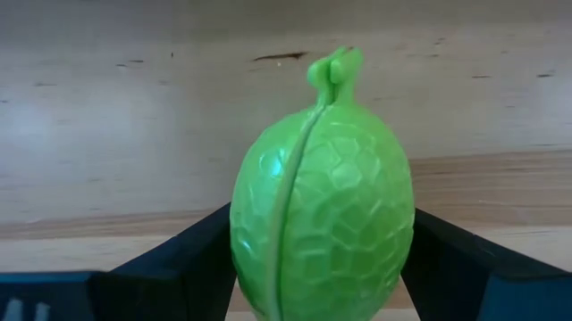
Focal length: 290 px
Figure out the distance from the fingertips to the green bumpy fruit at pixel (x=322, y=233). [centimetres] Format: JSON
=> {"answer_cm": 4.2}
